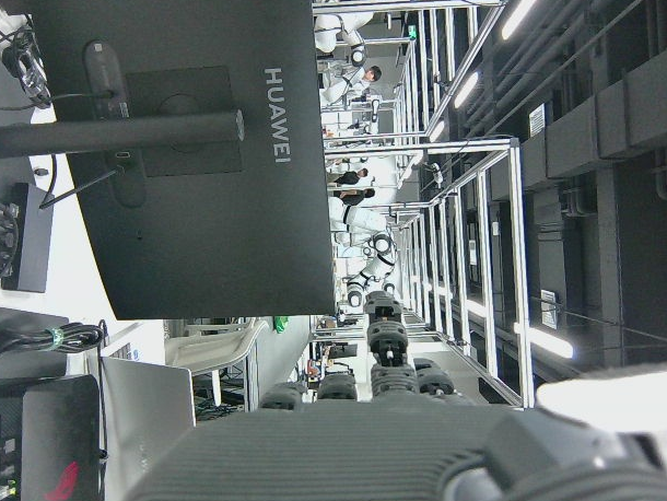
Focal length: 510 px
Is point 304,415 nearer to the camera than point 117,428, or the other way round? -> Point 304,415
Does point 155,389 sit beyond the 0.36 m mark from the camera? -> Yes
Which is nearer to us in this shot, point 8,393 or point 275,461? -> Point 275,461
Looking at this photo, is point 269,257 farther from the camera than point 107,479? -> No
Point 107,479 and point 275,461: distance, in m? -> 0.857 m
